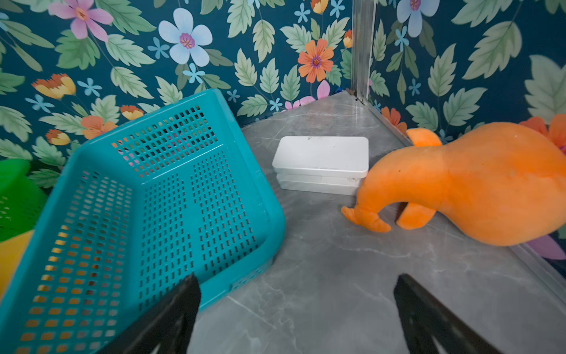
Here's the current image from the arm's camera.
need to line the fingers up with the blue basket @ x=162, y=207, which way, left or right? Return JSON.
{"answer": "left"}

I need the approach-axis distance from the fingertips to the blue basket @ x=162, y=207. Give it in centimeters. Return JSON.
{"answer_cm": 22.8}

